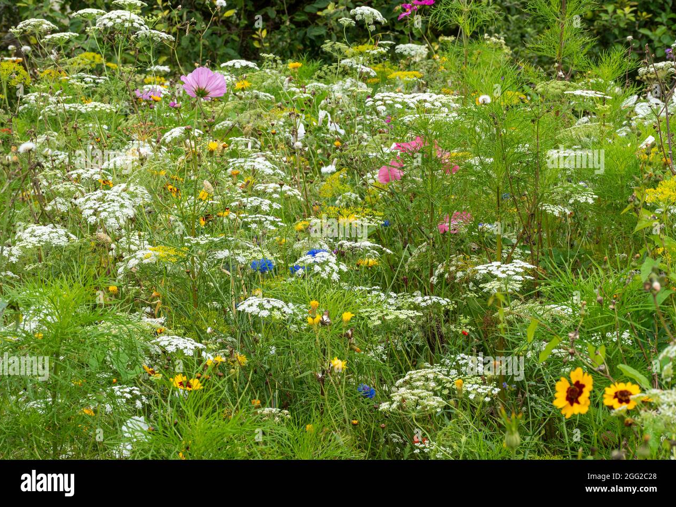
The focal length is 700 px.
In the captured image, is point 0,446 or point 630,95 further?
point 630,95

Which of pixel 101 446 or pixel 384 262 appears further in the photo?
pixel 384 262

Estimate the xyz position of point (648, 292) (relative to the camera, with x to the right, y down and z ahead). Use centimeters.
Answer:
(95, 12, 215)

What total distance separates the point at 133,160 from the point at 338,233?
1.02 metres

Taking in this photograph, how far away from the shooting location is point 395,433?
232 centimetres

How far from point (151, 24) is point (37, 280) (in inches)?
94.8

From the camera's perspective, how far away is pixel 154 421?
80.9 inches

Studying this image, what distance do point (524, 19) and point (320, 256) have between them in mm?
6298

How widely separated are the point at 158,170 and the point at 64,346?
3.55 ft

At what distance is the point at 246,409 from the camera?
219 centimetres

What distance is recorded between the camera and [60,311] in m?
2.13

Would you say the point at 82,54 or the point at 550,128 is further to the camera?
the point at 82,54

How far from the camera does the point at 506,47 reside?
5.14m

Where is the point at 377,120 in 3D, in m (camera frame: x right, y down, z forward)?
(0.23, -0.78, 4.13)

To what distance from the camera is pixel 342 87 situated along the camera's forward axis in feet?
14.2

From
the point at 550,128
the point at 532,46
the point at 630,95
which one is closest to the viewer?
the point at 550,128

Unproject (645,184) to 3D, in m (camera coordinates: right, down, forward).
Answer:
(1.17, -0.26, 2.67)

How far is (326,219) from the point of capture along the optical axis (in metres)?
3.03

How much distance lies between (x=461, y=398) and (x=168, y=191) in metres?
1.78

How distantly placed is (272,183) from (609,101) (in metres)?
1.80

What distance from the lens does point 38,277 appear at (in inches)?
102

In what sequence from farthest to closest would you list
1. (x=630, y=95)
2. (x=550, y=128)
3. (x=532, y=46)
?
(x=630, y=95) → (x=532, y=46) → (x=550, y=128)

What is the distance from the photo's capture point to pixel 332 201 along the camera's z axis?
3.92 metres
